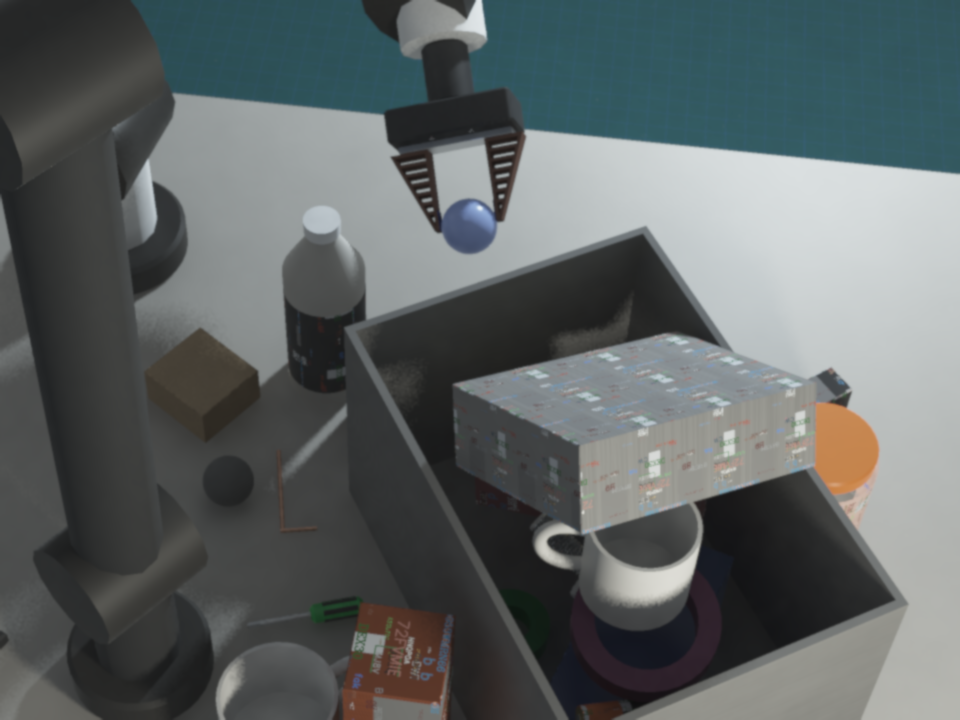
estimated 3D distance, the mug located at (635, 546) to the ball located at (228, 481) (metres): 0.36
Distance (the spot at pixel (17, 445), the screwdriver located at (320, 612)) (metres): 0.32
Distance (the spot at pixel (419, 314), the spot at pixel (436, 393)) (metres): 0.11
the mug located at (635, 546) z-depth (metres): 1.41
the ball located at (228, 481) camera distance (metres): 1.57
the screwdriver located at (320, 612) depth estimate (metres): 1.53
depth to the spot at pixel (436, 393) (metres): 1.55
